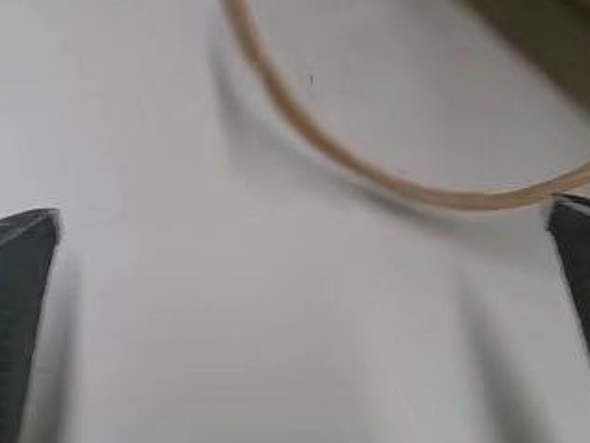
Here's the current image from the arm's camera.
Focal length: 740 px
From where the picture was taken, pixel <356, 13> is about 184mm away.
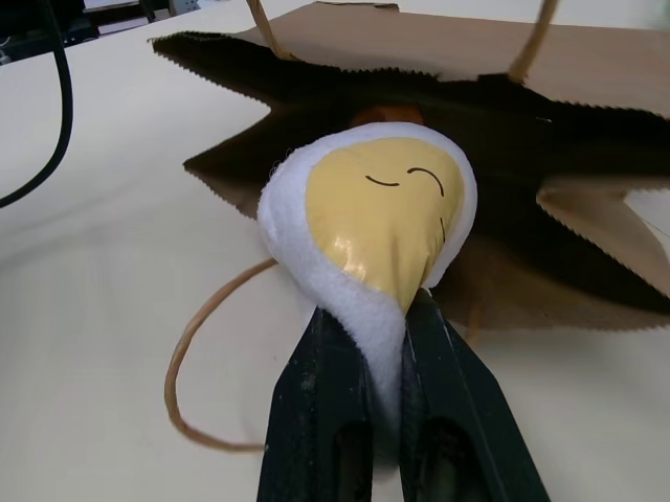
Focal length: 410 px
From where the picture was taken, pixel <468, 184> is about 112mm away.
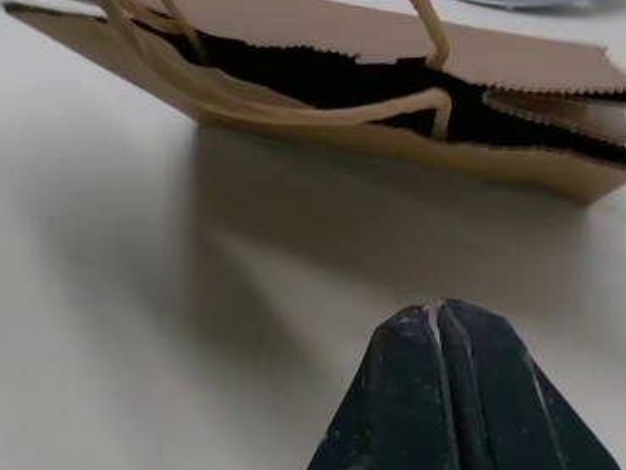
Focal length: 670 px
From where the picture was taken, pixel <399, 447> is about 62mm away.
